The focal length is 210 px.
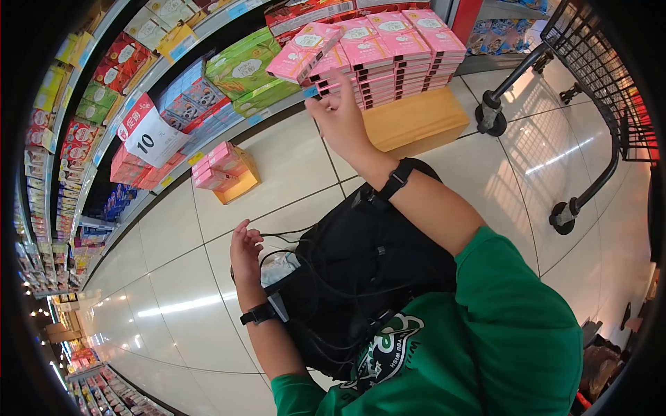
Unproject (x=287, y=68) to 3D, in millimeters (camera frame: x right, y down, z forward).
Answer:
(-95, -267, 313)

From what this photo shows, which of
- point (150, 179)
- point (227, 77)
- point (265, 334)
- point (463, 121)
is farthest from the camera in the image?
point (150, 179)

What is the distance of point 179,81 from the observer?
364 mm

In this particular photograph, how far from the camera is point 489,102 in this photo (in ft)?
1.46

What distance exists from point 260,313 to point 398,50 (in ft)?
1.93

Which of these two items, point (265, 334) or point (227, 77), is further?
point (227, 77)

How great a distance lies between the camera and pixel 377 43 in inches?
12.21

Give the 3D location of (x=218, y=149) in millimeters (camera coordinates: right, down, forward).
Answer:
(-371, -201, 555)

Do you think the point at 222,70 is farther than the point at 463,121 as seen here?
No

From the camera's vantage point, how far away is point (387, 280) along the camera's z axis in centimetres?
45.9

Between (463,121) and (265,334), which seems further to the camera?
(463,121)

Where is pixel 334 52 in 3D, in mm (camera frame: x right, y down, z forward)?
(-11, -315, 323)

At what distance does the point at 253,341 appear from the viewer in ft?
1.21

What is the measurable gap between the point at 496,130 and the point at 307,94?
2.026ft

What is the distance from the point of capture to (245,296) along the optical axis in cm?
39.8

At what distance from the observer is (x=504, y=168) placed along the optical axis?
1.813 ft

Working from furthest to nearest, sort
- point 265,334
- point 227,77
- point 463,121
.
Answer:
1. point 463,121
2. point 227,77
3. point 265,334

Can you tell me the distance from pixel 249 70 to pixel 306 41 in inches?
7.75

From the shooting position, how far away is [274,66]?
31.9 cm

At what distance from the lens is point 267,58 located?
0.40 meters

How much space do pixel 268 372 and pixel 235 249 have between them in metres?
0.28

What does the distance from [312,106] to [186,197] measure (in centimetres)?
105.1

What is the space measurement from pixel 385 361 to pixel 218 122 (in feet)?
2.43
